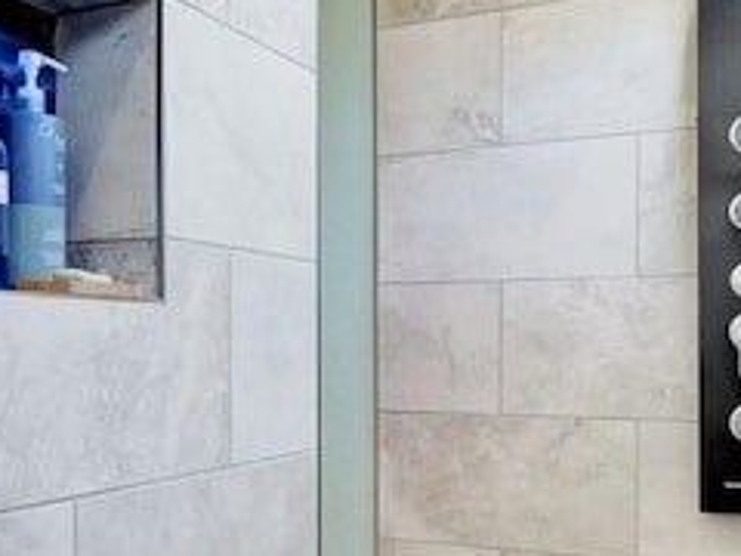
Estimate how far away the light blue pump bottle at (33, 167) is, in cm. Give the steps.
Edge pixels: (36, 50), (36, 281)
Real size ~ 21.9 cm
Size in the image = 281 - 50 = 231 px
Focal length ~ 950 px
Distance = focal length * real size / size in the image = 950 * 21.9 / 231 = 90.1 cm
